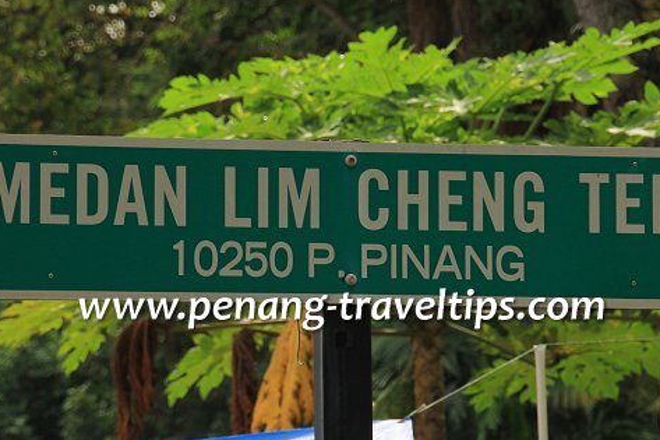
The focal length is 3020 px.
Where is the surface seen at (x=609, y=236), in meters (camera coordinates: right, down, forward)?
(0.51, 0.03, 5.55)

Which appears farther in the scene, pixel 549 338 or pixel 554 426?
pixel 554 426

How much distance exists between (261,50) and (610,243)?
22.8m

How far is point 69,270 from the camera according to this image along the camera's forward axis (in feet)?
17.5

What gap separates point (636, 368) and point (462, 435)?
9.15m

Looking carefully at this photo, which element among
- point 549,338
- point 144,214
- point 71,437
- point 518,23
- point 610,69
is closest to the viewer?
point 144,214

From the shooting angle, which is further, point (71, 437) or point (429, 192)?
point (71, 437)

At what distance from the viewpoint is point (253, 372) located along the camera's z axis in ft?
51.0

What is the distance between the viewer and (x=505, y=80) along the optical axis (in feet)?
50.0

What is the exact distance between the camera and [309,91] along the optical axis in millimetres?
15774

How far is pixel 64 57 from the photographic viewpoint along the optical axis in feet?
94.9

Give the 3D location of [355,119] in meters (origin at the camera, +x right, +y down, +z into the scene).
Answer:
(0.13, -0.53, 15.82)

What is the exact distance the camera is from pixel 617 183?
5.58m

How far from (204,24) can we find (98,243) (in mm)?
22153

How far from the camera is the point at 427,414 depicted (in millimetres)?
16948

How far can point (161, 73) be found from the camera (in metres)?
28.3

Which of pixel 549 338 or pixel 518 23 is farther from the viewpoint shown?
pixel 518 23

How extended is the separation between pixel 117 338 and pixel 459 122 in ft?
8.86

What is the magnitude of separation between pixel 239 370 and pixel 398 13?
40.7 feet

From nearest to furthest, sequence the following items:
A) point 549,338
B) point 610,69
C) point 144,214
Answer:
point 144,214 → point 610,69 → point 549,338

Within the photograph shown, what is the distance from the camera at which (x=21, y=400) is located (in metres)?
41.5

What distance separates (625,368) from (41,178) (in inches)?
539

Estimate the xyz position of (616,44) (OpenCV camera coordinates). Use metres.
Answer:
(1.44, -0.88, 15.17)
